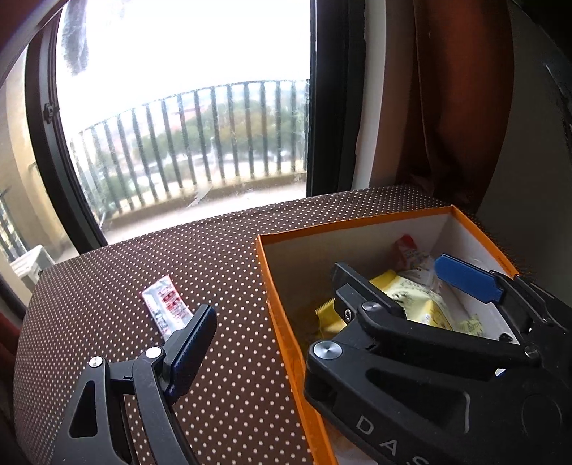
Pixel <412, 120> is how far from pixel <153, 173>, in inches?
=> ~28 in.
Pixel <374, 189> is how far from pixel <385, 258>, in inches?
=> ~12 in.
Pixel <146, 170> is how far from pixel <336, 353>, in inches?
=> ~25 in.
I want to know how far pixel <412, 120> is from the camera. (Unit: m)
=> ~0.45 m.
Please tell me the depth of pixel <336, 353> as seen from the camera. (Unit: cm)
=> ~6 cm.
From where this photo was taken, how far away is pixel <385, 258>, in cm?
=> ~28 cm.
